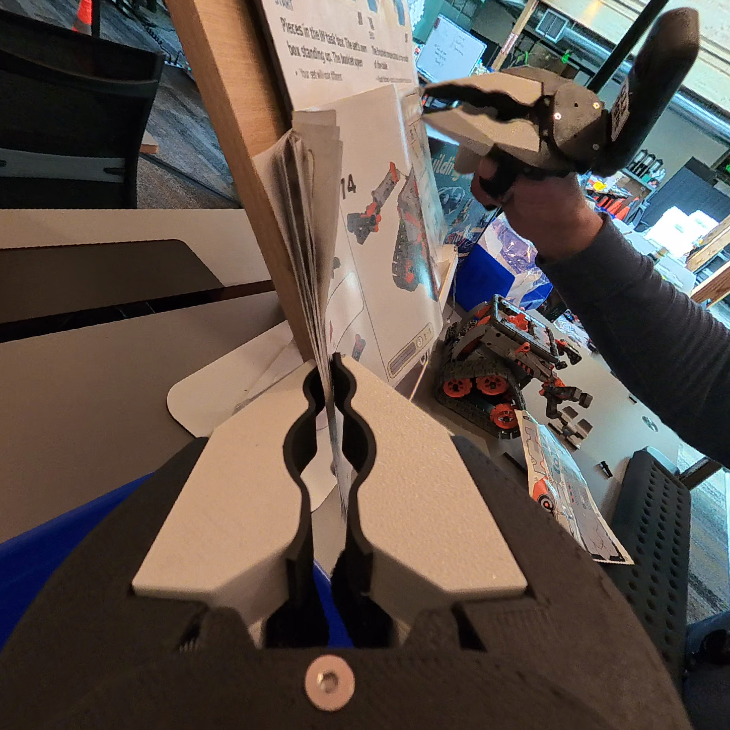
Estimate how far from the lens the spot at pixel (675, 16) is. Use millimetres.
317 mm
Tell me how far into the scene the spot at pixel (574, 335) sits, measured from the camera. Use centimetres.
164.6 cm
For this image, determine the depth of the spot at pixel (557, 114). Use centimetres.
38.5 cm
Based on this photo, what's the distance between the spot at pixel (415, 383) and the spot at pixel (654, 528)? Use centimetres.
42.0 cm
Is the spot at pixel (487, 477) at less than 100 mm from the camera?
Yes
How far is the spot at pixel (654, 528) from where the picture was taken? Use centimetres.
53.4 cm
